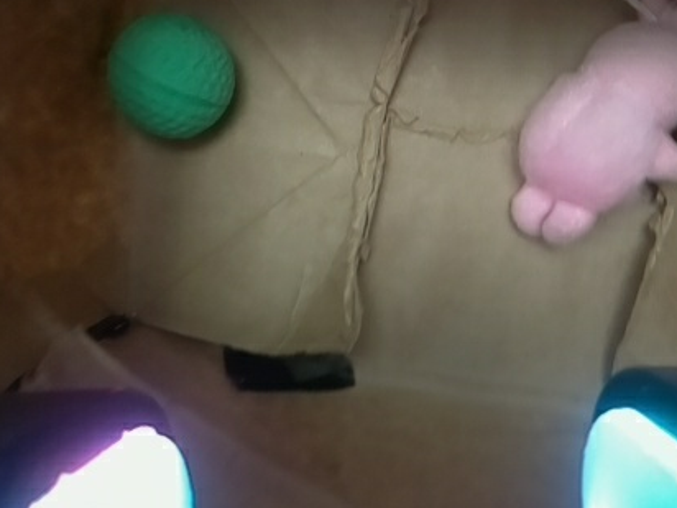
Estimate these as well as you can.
> If the pink plush toy and the green ball swapped places, on which side of the pink plush toy would the green ball then be in the image, right or left?
Right
> After a horizontal flip of the picture, which one should I tell a viewer is the leftmost, the pink plush toy or the green ball?
The pink plush toy
